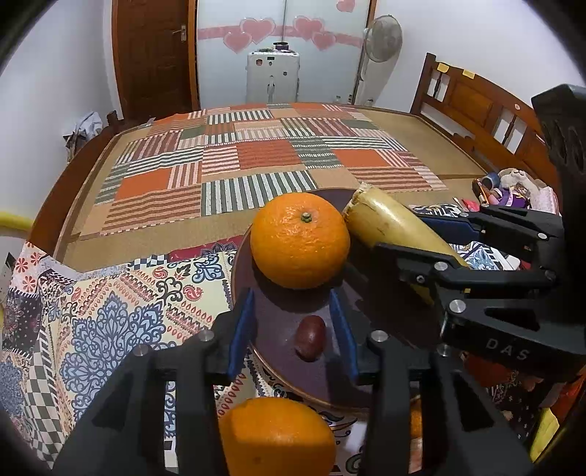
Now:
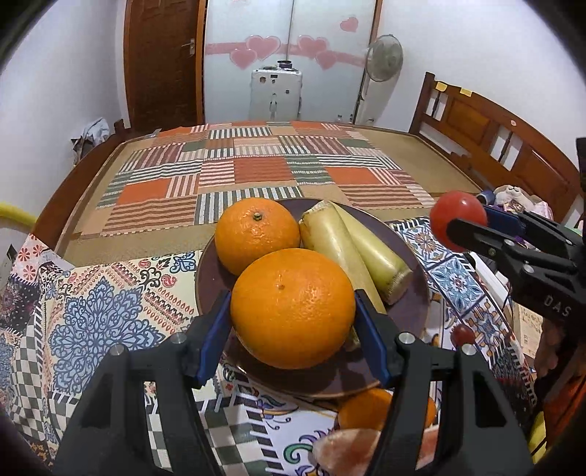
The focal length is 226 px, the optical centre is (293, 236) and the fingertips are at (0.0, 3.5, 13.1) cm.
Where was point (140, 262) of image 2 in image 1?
[154, 272]
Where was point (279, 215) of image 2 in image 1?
[328, 214]
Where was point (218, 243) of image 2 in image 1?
[257, 250]
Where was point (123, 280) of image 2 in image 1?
[137, 295]
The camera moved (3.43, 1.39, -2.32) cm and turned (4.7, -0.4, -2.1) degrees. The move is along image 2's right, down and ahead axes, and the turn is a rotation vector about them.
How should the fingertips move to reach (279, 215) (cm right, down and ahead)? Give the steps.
Same point in image 1: (328, 214)
Lens distortion: small
Corrected for the turn = (328, 214) rotated by (-4.7, 0.4, 2.1) degrees = (330, 234)
Shift in x = 330 − 279 = 51 px
Pixels from centre = 330 − 293 = 37 px
Depth = (focal length × move right − pixels from centre × move ahead) ÷ shift = (226 × 3.43 − 37 × (-2.32)) ÷ 51 = (775.18 − (-85.84)) ÷ 51 = 861.02 ÷ 51 = 16.9 cm
Right of the camera = (x − centre x) × depth ÷ focal length = (279 − 293) × 16.9 ÷ 226 = -1.0 cm
Down from the camera = (y − centre y) × depth ÷ focal length = (215 − 236) × 16.9 ÷ 226 = -1.6 cm
From the fingertips = (right, down, depth) − fingertips = (-1.0, -1.6, 16.9) − (0.0, 3.5, 13.1) = (-1.0, -5.1, 3.8) cm
Between the fingers? no
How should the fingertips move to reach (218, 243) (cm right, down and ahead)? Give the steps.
Same point in image 1: (257, 250)
Lens distortion: too large to triangulate
Depth ≈ 15.9 cm
Right of the camera ≈ -5.6 cm
Down from the camera ≈ 0.5 cm
From the fingertips = (right, down, depth) − fingertips = (-5.6, 0.5, 15.9) − (0.0, 3.5, 13.1) = (-5.6, -3.0, 2.8) cm
Between the fingers? no
